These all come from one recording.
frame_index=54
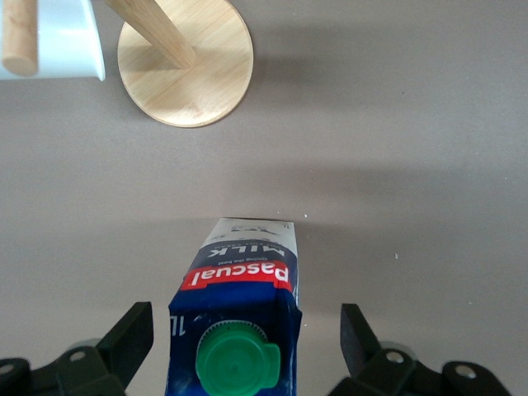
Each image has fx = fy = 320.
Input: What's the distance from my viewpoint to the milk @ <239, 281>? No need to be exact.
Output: 15 centimeters
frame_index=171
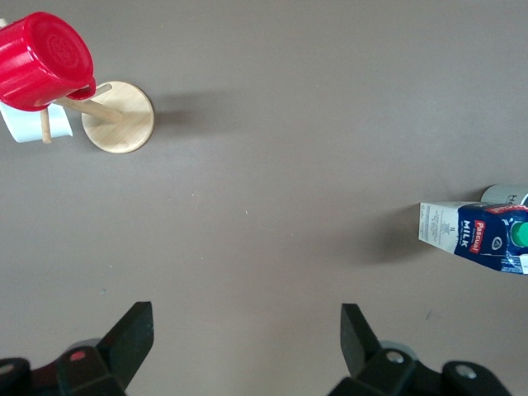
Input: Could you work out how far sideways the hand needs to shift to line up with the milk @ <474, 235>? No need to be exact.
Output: 31 centimeters to the right
